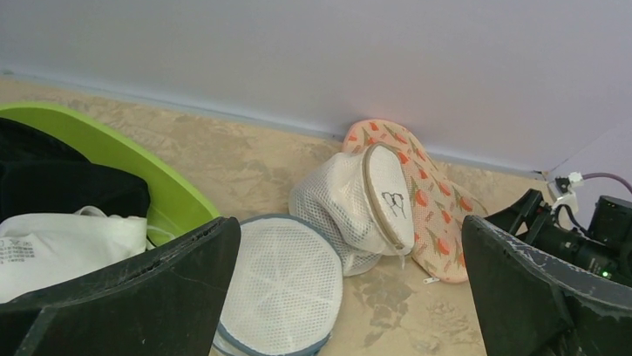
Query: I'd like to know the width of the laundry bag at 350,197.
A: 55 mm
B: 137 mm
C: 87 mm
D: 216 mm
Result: B
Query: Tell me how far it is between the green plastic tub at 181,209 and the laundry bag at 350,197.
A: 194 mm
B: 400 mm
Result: A
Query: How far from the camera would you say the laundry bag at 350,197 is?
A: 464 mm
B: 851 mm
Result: A
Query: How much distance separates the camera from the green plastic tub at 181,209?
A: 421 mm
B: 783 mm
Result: A
